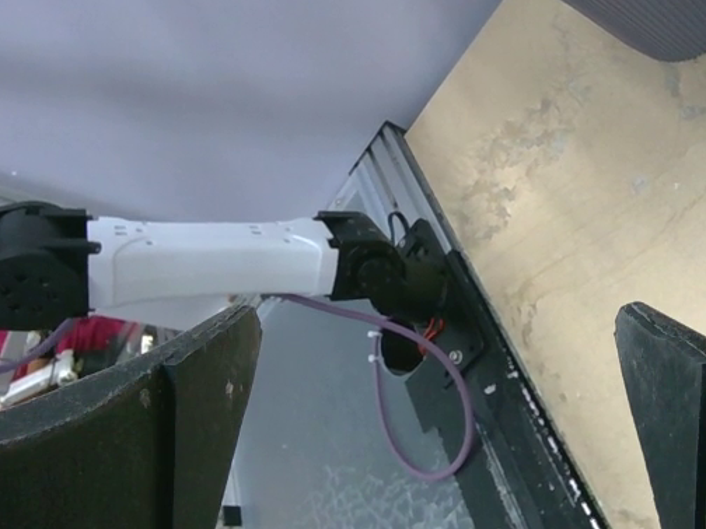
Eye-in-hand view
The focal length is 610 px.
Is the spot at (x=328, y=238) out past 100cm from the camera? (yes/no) no
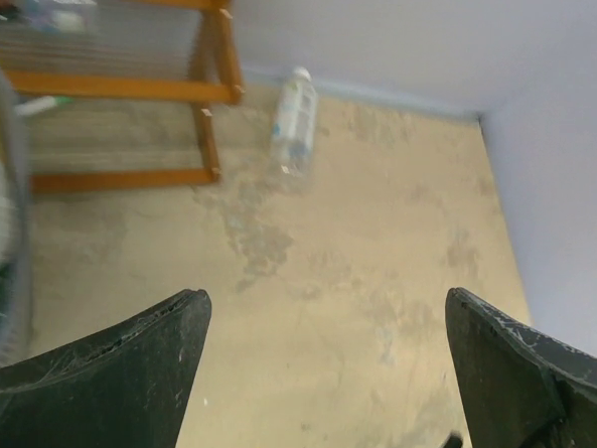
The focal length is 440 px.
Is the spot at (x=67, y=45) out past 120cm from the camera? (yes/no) no
